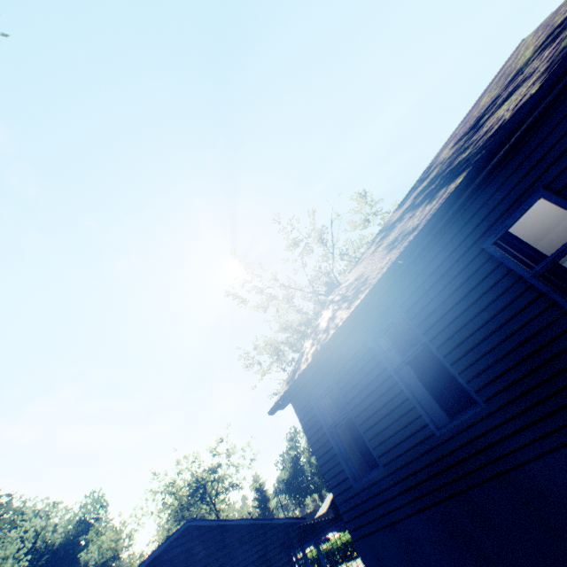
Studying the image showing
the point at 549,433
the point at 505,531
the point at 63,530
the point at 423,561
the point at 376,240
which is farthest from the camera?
the point at 63,530

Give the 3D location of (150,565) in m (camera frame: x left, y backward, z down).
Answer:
(5.95, -12.66, 12.60)

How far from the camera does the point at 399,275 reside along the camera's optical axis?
18.1 ft

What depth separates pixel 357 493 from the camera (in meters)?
6.14

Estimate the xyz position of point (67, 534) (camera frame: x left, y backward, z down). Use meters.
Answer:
(54.12, -71.12, 63.01)

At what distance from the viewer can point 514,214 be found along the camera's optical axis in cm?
420

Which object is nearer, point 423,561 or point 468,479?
point 468,479

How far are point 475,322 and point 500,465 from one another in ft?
6.92

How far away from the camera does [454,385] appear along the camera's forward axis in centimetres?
511

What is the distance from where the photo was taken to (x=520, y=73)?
5668mm

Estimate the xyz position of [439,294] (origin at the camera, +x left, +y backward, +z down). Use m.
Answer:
(-2.77, -5.02, 0.20)

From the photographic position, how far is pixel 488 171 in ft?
14.4

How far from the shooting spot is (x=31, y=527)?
70.5 meters

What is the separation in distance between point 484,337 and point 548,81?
3.57 m

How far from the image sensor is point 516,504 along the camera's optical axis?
402cm

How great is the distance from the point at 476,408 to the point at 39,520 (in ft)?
337

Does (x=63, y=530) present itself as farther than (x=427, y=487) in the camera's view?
Yes

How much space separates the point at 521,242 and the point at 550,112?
5.99 feet

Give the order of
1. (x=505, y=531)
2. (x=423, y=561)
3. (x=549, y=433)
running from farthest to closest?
(x=423, y=561)
(x=505, y=531)
(x=549, y=433)

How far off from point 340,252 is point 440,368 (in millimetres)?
18130

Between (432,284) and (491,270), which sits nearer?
(491,270)

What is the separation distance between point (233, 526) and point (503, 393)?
16719 millimetres

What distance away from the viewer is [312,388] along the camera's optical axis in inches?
293
